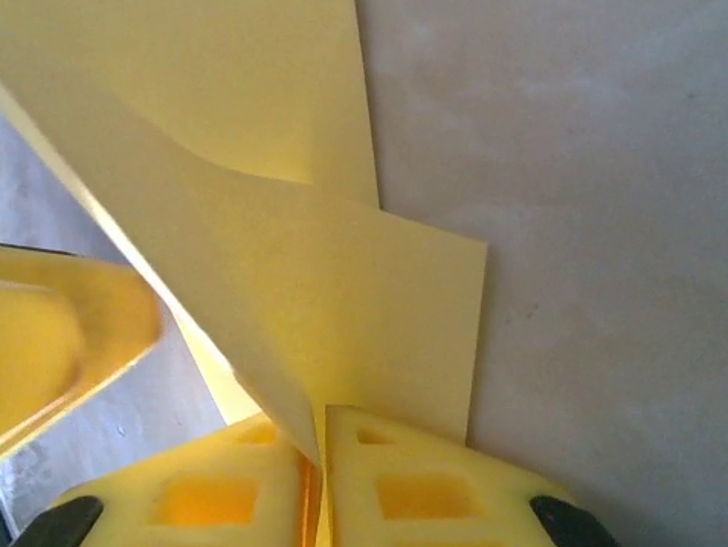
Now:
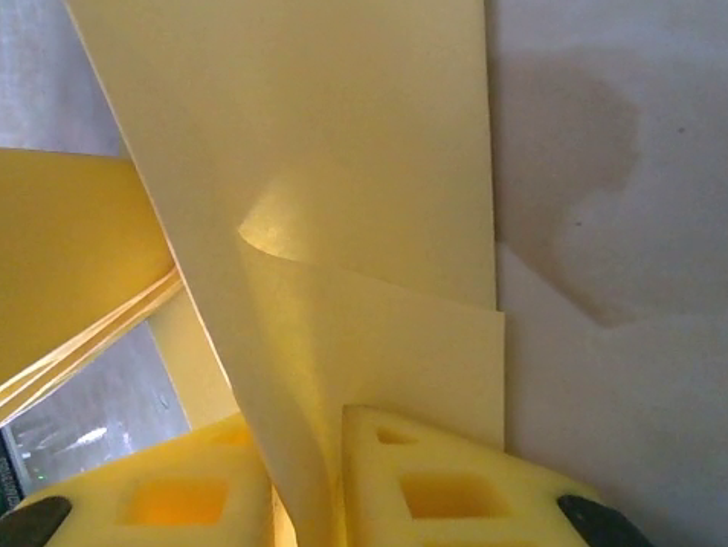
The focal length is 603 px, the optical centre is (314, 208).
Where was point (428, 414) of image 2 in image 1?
moved
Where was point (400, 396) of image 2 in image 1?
moved
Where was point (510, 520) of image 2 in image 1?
on the gripper
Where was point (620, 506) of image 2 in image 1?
on the gripper
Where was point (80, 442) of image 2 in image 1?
hidden
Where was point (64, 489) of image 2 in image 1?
on the gripper
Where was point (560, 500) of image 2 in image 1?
on the gripper
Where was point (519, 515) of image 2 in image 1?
on the gripper
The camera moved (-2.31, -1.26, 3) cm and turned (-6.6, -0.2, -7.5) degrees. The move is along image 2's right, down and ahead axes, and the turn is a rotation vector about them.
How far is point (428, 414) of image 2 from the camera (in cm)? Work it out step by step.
Match in image 1: it moved, so can't triangulate
Depth by eye ≈ 8.2 cm
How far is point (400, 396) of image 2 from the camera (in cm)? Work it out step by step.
Match in image 1: it moved, so can't triangulate
Depth by eye ≈ 8.4 cm
